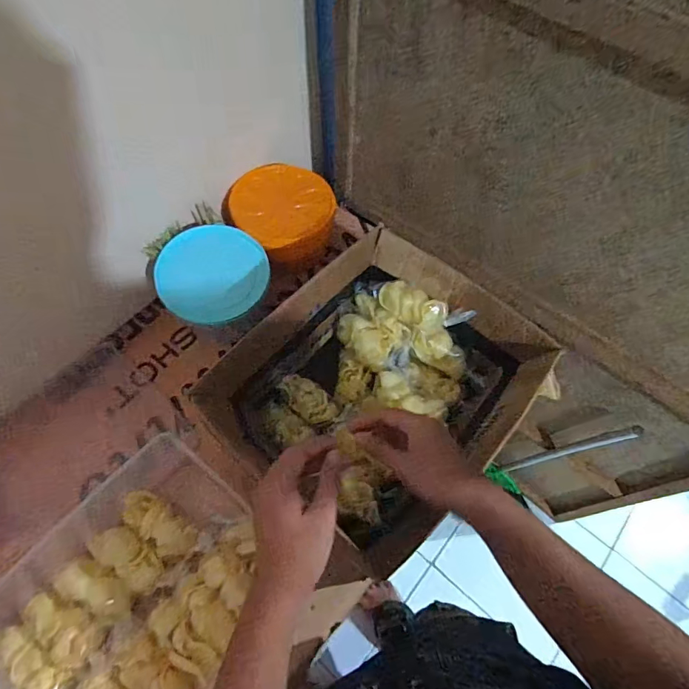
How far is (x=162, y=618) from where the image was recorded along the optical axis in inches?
23.23

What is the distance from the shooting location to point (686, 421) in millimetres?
778

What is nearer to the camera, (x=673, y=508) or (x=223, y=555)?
(x=223, y=555)

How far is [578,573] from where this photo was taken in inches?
15.89

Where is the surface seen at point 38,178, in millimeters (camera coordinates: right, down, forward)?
(-445, -241, 652)

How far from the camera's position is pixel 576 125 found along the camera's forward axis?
1.863ft

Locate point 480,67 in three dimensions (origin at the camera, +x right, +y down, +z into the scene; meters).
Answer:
(0.180, -0.367, 0.595)

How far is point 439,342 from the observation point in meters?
0.74

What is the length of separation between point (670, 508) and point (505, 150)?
1.37 meters

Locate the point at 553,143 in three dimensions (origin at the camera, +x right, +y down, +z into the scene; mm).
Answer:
(285, -275, 613)

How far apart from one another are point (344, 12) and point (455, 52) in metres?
0.19

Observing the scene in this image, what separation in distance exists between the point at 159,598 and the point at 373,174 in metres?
0.79

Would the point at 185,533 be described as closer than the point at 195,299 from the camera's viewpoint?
Yes

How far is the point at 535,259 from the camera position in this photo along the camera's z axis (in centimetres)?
76.7

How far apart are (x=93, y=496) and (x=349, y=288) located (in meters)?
0.50

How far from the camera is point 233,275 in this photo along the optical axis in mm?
784

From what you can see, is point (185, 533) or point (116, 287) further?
point (116, 287)

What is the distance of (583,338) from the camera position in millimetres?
818

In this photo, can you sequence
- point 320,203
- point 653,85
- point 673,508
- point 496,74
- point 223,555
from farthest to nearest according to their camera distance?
point 673,508, point 320,203, point 223,555, point 496,74, point 653,85

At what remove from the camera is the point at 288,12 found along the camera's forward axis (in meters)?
0.73

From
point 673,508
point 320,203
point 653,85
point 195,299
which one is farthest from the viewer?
point 673,508

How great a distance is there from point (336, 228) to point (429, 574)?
1054 millimetres

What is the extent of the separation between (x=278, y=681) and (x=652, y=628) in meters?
0.30
